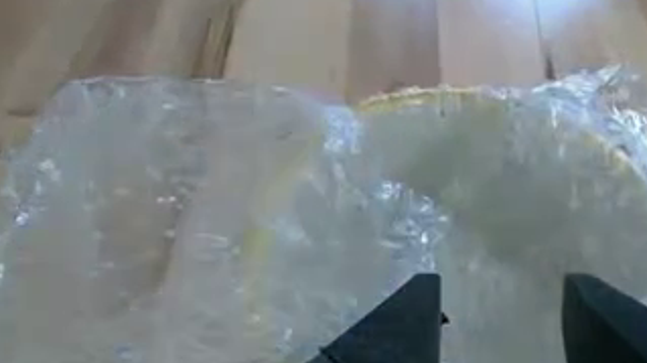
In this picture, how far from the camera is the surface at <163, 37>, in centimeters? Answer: ~31.0 cm.
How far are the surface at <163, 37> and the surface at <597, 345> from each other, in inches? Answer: ~10.4 in.
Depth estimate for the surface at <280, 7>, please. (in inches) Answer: ~13.0 in.
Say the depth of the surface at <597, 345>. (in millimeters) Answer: ~83 mm.
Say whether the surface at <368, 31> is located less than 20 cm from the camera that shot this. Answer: Nope.
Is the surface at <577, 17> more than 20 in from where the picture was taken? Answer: Nope.
